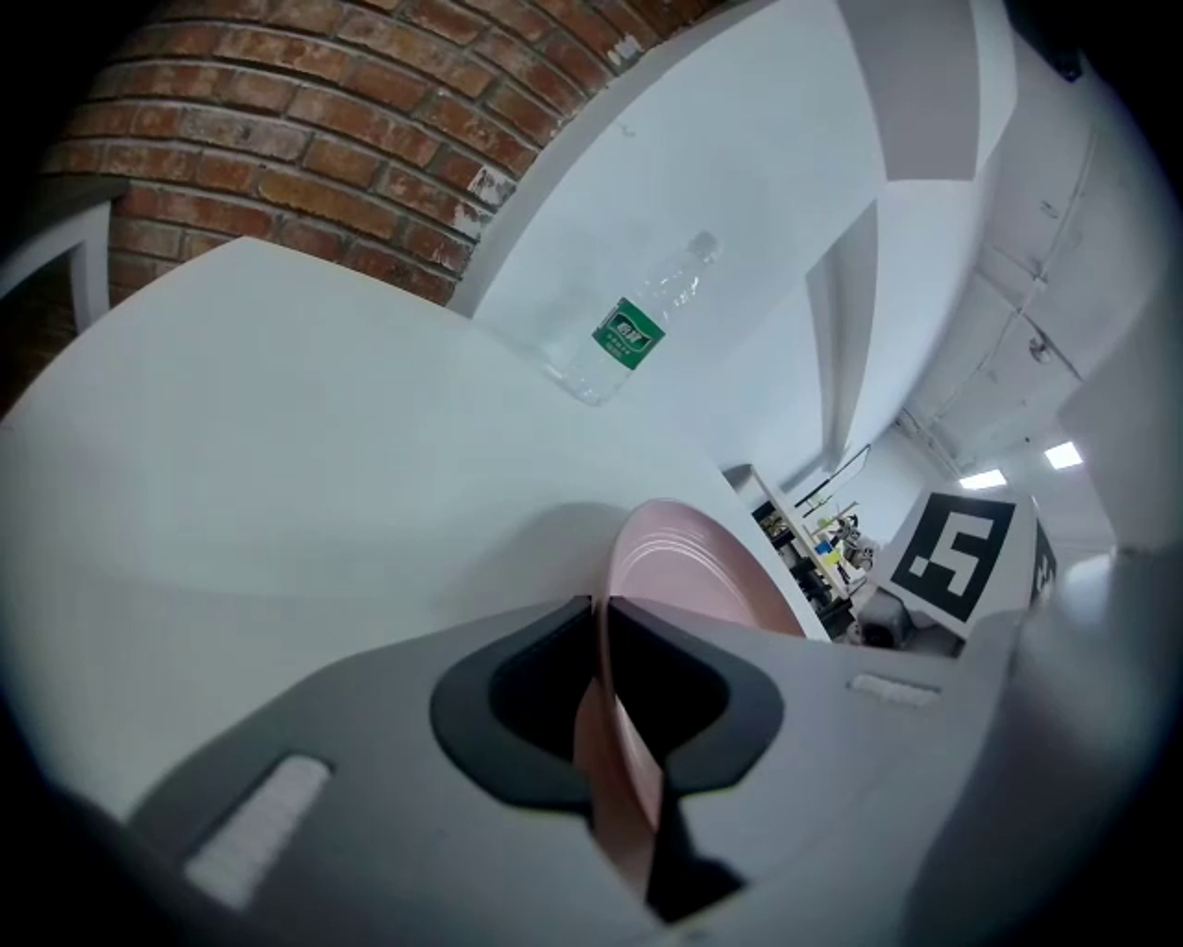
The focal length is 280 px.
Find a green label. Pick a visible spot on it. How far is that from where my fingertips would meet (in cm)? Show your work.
Where the fingertips would meet: pixel (613, 602), depth ≈ 11.0 cm
Green label: pixel (625, 333), depth ≈ 26.8 cm
Ahead = object depth - fingertip depth = 26.8 - 11.0 = 15.8 cm
Right of the fingertips ≈ 2.5 cm
Down from the fingertips ≈ -19.9 cm
Distance = √(ahead² + right² + down²) = √(15.8² + 2.5² + (-19.9)²) = 25.5 cm
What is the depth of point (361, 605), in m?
0.07
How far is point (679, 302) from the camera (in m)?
0.26
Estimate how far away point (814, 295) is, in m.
0.68
